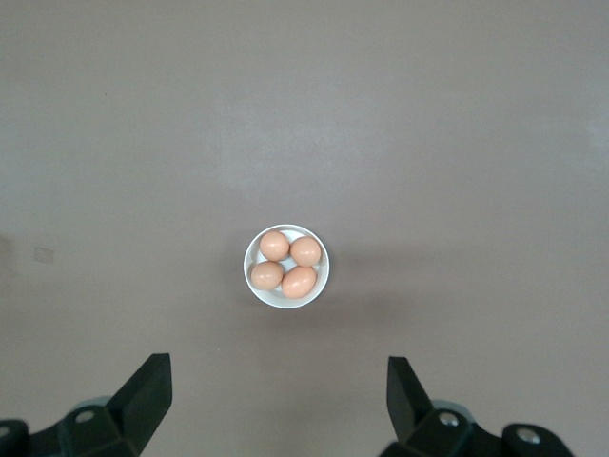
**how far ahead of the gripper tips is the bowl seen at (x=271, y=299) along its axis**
~36.0 centimeters

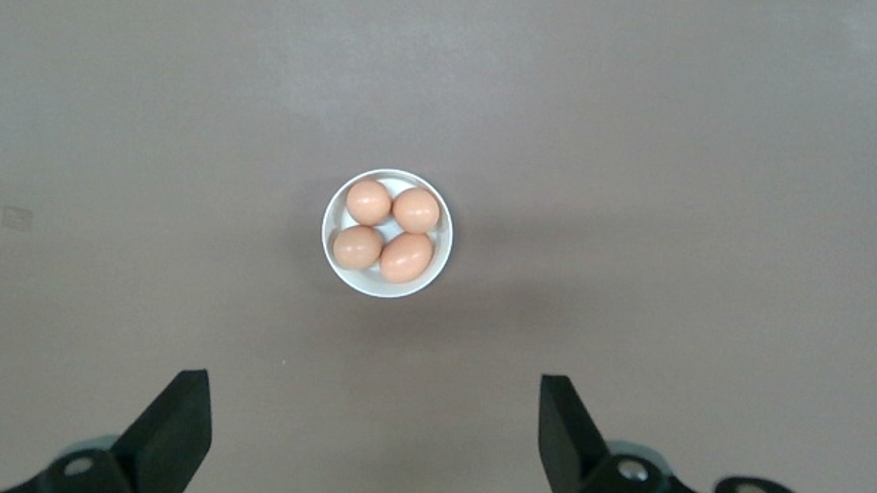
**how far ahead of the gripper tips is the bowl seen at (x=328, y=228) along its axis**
~36.6 centimeters

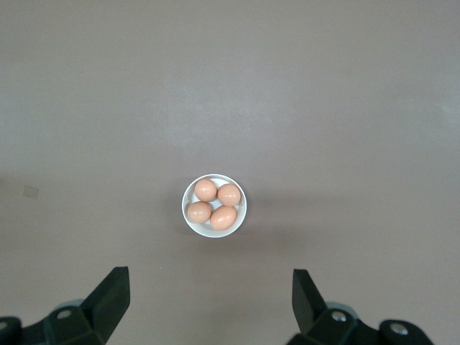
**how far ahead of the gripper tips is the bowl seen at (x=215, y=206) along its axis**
~37.4 centimeters

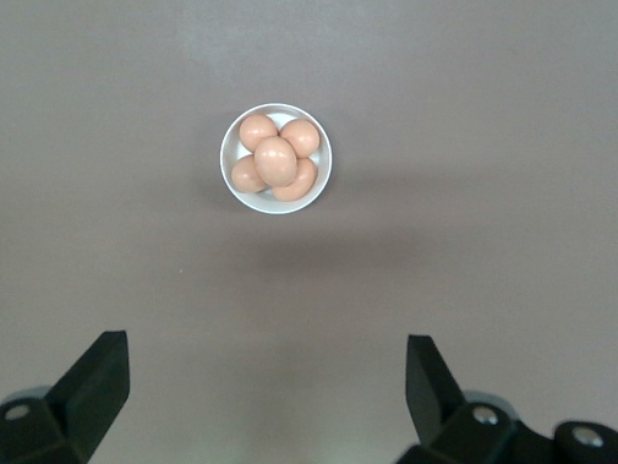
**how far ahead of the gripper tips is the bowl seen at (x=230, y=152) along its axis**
~36.9 centimeters

